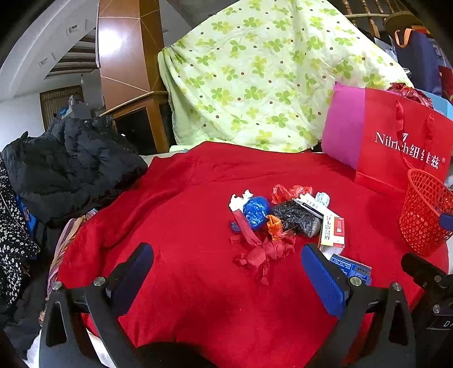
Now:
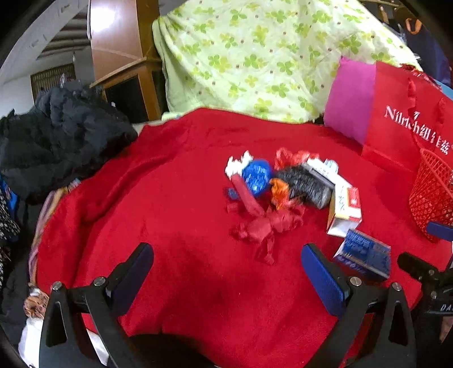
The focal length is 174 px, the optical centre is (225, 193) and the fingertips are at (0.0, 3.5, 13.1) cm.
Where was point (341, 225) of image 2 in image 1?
[328, 250]
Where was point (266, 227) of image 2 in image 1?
[262, 255]
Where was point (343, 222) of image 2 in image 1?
[329, 248]
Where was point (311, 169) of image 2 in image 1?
[302, 203]
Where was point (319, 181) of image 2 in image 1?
[309, 214]
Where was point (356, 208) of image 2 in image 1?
[340, 236]
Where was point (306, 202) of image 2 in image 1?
[298, 233]
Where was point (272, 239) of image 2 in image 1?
[267, 265]
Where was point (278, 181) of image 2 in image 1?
[273, 217]
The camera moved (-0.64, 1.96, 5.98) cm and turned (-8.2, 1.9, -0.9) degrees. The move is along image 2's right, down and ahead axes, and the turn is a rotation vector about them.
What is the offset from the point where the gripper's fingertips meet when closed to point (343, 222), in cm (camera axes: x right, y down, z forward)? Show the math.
Same point in image 1: (329, 248)
Lens distortion: too large to triangulate
Depth ≈ 23.0 cm
Right of the camera ≈ 18.9 cm
Down from the camera ≈ 4.6 cm
From the fingertips = (right, down, depth) - fingertips = (18.9, 4.6, 23.0) - (0.0, 3.5, 13.1) = (18.9, 1.1, 9.9) cm
Is that point where the fingertips would close? no
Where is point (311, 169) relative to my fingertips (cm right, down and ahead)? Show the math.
Same point in image 1: (302, 203)
Lens distortion: too large to triangulate
Depth ≈ 29.9 cm
Right of the camera ≈ 16.3 cm
Down from the camera ≈ -4.6 cm
From the fingertips = (right, down, depth) - fingertips = (16.3, -4.6, 29.9) - (0.0, 3.5, 13.1) = (16.3, -8.1, 16.8) cm
Is that point where the fingertips would close? no
